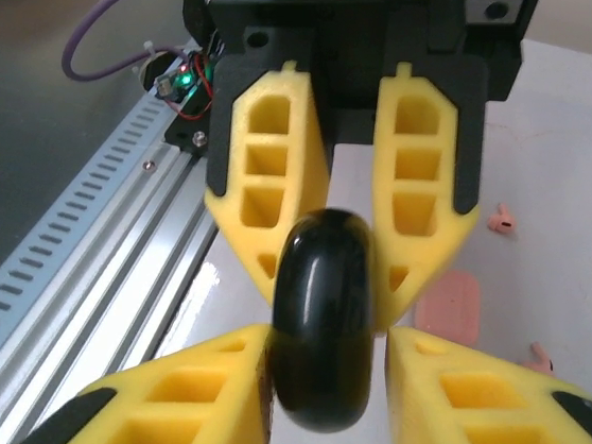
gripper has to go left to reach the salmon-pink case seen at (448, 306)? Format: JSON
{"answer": false}
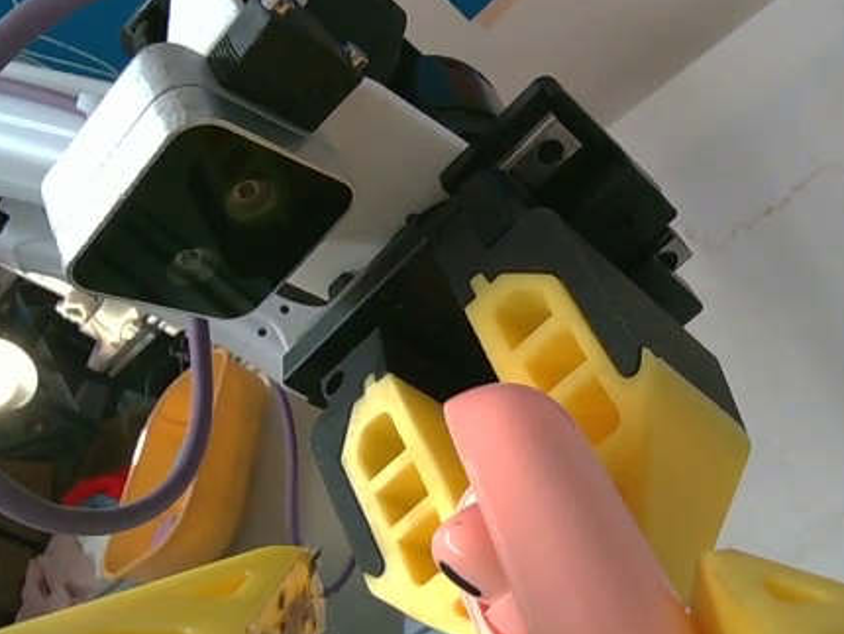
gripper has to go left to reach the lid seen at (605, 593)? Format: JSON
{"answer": false}
